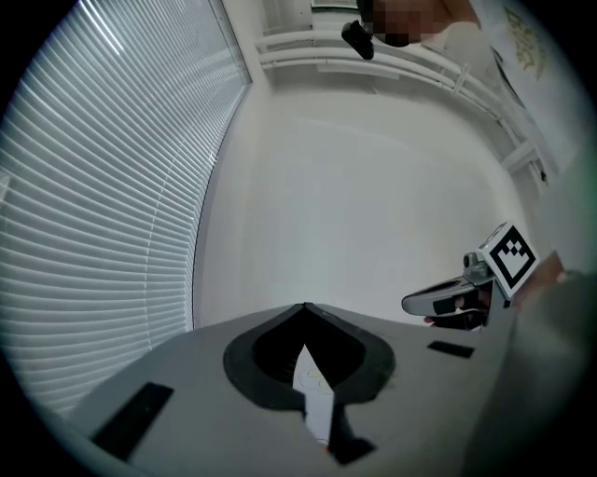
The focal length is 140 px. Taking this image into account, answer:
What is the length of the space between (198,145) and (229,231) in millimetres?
388

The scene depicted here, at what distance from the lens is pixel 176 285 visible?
0.354 metres

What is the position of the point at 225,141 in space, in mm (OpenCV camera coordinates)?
(-352, -458, 548)

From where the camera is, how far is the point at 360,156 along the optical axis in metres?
0.741

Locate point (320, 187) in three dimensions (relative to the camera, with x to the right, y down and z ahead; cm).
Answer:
(11.3, -26.5, 72.3)

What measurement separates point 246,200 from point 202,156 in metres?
0.342

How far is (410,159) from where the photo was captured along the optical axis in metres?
0.704

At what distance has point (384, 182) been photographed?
27.13 inches

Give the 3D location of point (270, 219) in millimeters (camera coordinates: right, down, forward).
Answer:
(-152, -93, 717)

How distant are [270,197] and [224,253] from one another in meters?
0.382

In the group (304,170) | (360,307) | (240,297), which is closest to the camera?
(360,307)

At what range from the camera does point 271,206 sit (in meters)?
0.732

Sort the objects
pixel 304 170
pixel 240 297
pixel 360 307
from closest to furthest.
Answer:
pixel 360 307 < pixel 240 297 < pixel 304 170

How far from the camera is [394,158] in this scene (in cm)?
71.8

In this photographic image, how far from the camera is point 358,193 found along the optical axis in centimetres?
69.0

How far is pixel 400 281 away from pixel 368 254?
20.9cm

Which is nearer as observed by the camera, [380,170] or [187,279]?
[187,279]

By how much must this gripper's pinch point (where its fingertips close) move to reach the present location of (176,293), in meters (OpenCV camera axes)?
(-0.401, 0.127, 0.240)

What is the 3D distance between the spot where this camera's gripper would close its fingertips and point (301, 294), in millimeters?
552

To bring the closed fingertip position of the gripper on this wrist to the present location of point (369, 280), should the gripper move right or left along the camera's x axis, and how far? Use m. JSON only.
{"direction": "right", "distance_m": 0.316}

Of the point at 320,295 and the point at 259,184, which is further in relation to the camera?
the point at 259,184

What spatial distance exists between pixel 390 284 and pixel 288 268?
48.8 cm

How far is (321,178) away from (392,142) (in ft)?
1.994

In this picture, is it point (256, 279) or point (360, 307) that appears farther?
point (256, 279)

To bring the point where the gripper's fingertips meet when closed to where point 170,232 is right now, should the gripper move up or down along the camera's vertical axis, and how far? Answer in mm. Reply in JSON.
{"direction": "up", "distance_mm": 68}

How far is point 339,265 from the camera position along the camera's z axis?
62.6 cm

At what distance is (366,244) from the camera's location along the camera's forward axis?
0.630 metres
